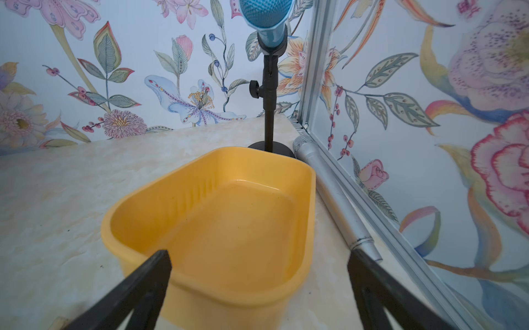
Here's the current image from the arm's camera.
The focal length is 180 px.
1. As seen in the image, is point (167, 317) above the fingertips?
no
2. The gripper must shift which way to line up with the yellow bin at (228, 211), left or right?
left
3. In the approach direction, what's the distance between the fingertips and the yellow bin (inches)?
6.1 inches
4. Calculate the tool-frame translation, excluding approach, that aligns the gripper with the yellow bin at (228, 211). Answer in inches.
left 1.9 inches; down 4.2 inches
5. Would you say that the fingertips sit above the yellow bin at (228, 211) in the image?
no
